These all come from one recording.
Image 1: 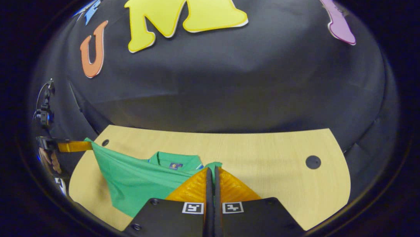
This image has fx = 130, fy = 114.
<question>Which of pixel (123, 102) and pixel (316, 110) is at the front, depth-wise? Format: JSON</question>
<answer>{"answer": "pixel (316, 110)"}</answer>
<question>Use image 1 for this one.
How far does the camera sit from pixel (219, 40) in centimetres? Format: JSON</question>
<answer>{"answer_cm": 22.3}</answer>
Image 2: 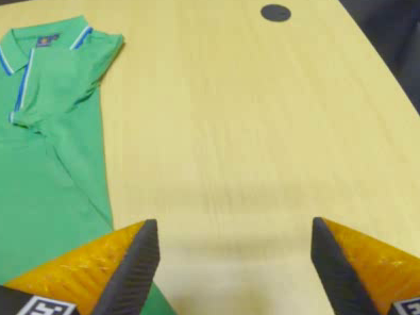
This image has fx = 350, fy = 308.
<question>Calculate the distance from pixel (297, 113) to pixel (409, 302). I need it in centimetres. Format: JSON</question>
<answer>{"answer_cm": 35.5}</answer>
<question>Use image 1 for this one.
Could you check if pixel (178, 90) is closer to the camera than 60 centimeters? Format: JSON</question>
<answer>{"answer": true}</answer>
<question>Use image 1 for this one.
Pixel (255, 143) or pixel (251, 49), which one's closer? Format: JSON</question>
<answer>{"answer": "pixel (251, 49)"}</answer>
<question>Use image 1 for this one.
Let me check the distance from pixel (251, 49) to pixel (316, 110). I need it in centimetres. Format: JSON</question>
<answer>{"answer_cm": 29.1}</answer>
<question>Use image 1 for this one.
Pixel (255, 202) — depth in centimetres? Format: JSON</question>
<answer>{"answer_cm": 6.3}</answer>
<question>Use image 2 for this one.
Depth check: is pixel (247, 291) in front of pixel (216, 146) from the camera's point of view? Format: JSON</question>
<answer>{"answer": true}</answer>
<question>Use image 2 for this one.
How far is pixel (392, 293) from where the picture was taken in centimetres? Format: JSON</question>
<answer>{"answer_cm": 9.0}</answer>
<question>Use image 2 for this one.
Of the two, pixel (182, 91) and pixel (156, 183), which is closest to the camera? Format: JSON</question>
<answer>{"answer": "pixel (156, 183)"}</answer>
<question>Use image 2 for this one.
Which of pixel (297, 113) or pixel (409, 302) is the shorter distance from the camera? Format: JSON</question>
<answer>{"answer": "pixel (409, 302)"}</answer>
